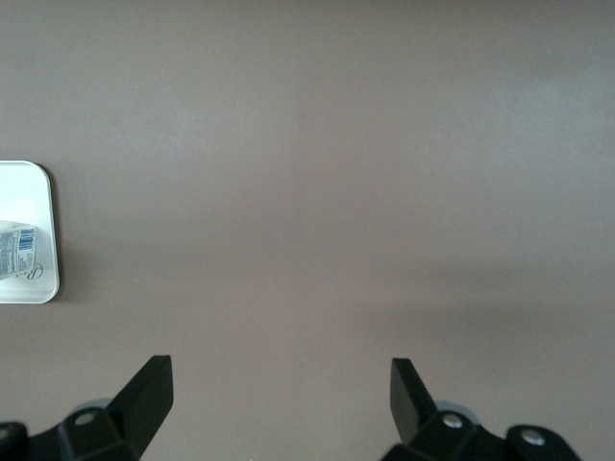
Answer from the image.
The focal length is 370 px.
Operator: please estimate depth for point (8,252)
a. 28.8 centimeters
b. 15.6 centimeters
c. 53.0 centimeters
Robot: c
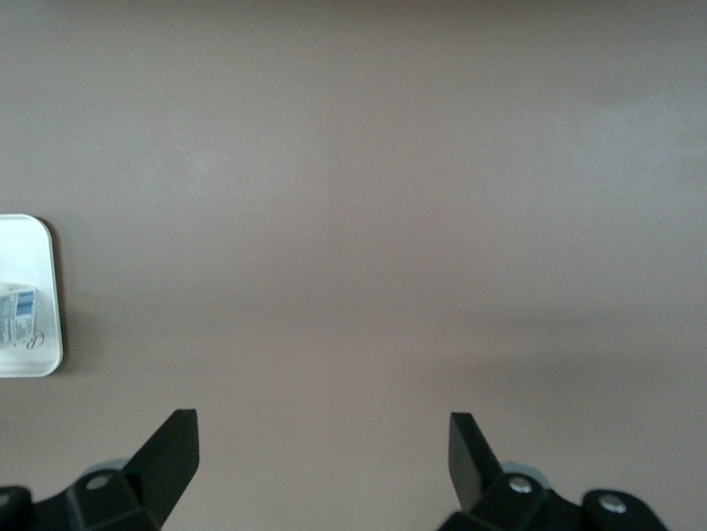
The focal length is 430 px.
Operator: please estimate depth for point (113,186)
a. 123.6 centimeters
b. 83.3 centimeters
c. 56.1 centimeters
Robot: c
